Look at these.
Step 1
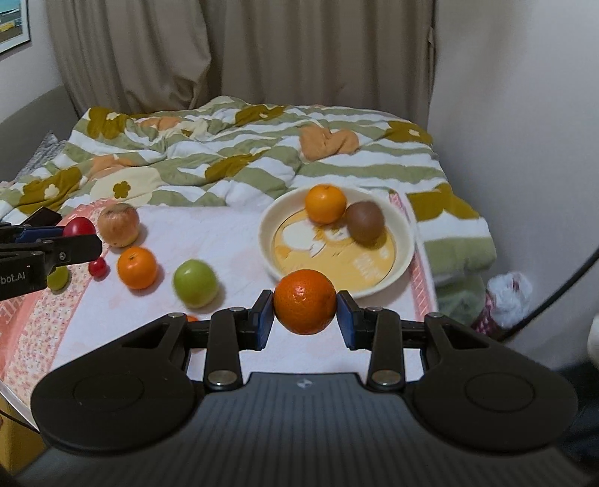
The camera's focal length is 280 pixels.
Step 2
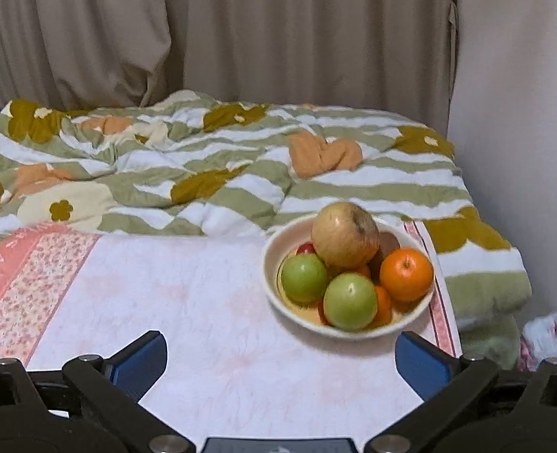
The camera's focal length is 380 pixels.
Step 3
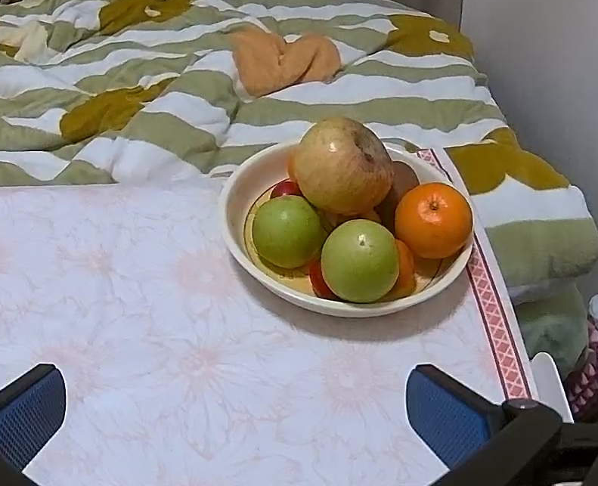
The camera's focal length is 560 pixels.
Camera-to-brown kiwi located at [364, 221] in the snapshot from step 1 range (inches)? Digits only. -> 13.8
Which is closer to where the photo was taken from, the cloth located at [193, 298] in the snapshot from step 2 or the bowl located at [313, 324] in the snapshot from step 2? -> bowl
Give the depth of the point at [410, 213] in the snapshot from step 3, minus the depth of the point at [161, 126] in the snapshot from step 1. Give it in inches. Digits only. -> -24.7
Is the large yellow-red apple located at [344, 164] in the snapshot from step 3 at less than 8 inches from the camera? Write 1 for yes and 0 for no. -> 0
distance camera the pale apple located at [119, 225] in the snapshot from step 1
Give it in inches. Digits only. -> 13.4
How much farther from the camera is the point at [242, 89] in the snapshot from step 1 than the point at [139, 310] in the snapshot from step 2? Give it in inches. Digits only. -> 36.1
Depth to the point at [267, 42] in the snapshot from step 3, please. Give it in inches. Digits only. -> 40.2
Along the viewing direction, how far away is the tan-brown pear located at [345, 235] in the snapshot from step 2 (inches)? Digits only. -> 14.7
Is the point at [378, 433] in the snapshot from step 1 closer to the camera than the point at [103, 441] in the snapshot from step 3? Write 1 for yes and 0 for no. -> 1
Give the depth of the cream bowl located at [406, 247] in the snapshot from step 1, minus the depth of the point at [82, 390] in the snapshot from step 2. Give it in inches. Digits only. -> 10.3
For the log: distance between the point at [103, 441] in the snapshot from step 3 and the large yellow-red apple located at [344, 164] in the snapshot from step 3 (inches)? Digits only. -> 9.5
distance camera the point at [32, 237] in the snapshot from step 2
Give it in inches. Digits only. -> 20.2
